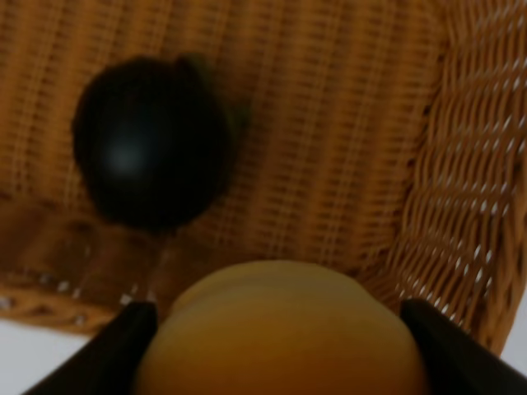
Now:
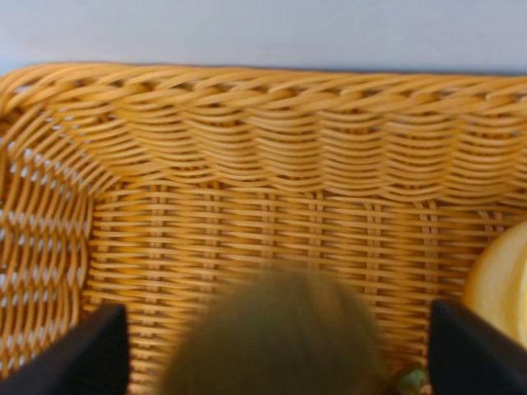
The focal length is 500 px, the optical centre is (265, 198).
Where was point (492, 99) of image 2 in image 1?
out of view
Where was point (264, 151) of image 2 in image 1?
out of view
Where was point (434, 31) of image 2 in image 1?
out of view
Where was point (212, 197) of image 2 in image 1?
out of view
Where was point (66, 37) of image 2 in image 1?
out of view
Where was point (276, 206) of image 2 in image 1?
out of view
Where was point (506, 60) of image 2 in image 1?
out of view
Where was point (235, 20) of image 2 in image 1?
out of view
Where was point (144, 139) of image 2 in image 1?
out of view
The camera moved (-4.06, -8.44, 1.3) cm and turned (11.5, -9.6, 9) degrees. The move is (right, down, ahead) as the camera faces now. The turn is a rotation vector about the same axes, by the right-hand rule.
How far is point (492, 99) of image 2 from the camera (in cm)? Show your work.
Same point in image 1: out of view, so can't triangulate
Depth ≈ 20.9 cm
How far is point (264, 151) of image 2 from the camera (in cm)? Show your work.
Same point in image 1: out of view, so can't triangulate
Depth ≈ 26.3 cm
